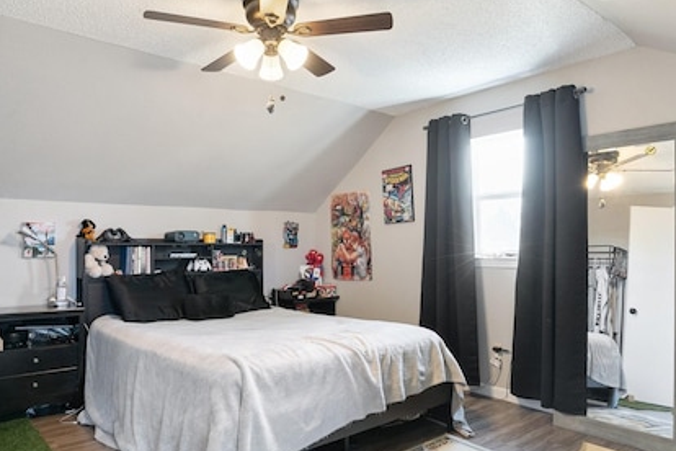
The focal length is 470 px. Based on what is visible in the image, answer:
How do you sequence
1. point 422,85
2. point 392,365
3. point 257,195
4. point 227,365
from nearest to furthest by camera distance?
point 227,365 → point 392,365 → point 422,85 → point 257,195

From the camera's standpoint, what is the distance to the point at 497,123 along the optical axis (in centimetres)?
411

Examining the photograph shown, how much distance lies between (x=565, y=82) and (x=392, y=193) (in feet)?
5.98

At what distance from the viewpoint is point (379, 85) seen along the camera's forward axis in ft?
12.8

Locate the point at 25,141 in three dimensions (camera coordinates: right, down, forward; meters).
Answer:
(-2.27, -0.61, 3.30)

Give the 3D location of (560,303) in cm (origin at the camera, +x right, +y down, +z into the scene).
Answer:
(160, 56, 347)

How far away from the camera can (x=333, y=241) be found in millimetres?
5514

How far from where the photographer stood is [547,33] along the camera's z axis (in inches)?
120

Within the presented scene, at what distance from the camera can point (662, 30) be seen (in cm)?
274

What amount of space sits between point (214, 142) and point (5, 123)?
5.06 feet

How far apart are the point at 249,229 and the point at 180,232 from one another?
89 cm

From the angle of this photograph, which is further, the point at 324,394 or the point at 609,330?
the point at 609,330

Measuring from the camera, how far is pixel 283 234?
541 cm

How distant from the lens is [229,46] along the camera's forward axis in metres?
3.07

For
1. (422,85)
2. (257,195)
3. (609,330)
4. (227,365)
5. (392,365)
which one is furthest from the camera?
(257,195)

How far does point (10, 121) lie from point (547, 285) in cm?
400

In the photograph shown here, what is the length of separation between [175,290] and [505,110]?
10.5 ft

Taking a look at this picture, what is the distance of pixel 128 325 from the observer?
3329 millimetres

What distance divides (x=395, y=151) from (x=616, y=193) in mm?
2075

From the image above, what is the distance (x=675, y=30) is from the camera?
8.70 ft

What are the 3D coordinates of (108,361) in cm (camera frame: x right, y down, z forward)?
(-159, 94, 314)

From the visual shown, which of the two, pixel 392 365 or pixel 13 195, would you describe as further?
pixel 13 195

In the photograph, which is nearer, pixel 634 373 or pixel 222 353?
pixel 222 353
